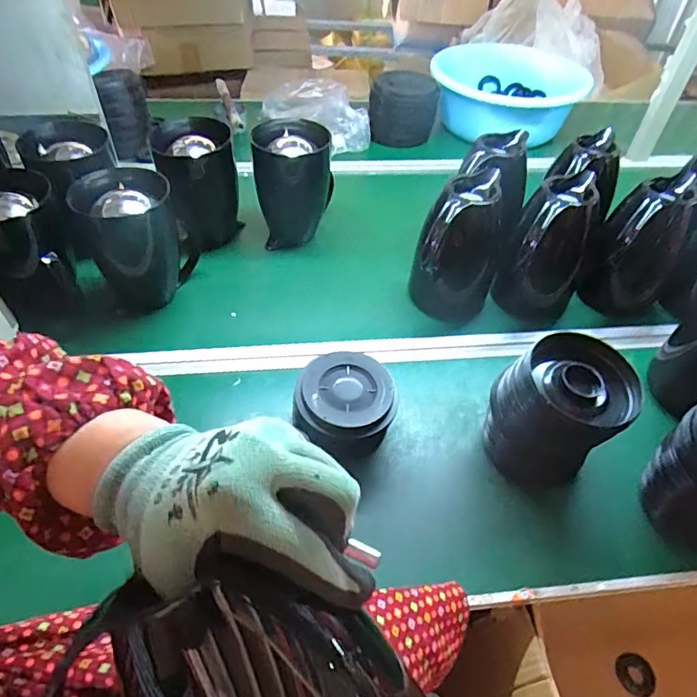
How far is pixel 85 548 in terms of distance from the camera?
11.32 inches

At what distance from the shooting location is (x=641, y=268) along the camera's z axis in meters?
0.808

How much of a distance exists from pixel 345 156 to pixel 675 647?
1.132 meters

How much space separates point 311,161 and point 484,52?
746mm

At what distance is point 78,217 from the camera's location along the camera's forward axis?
67.7cm

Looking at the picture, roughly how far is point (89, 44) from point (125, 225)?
0.785m

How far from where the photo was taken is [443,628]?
17.97 inches

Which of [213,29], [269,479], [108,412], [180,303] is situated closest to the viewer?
[269,479]

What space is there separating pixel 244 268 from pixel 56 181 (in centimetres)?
30.1

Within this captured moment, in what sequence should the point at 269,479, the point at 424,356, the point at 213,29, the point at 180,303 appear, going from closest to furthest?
the point at 269,479, the point at 424,356, the point at 180,303, the point at 213,29

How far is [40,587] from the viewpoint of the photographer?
539mm

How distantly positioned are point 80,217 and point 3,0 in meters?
0.422

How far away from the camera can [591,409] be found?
54.4 cm

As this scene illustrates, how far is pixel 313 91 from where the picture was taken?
4.051ft

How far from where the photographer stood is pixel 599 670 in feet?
2.636

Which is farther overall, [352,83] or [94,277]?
[352,83]

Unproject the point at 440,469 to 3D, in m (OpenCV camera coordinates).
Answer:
(0.115, 0.153, 0.634)

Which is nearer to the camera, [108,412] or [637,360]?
[108,412]

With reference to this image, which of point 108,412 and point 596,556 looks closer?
point 108,412

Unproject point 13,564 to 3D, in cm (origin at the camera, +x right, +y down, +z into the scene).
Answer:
(-35.5, 22.9, 53.3)

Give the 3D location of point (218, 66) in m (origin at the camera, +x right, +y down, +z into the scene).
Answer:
(-0.442, -0.959, 1.709)

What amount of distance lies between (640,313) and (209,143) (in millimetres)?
775

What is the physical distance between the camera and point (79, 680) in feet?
1.163
